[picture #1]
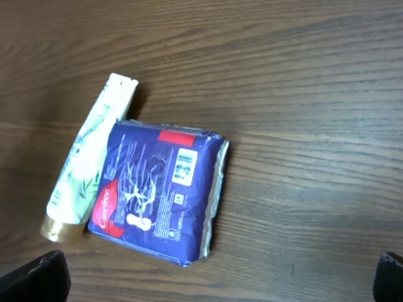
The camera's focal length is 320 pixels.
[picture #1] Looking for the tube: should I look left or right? left
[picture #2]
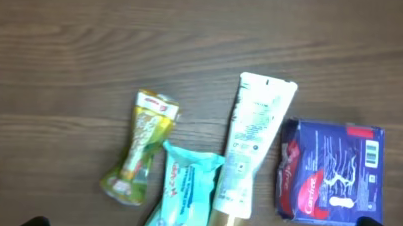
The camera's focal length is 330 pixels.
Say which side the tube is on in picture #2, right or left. right
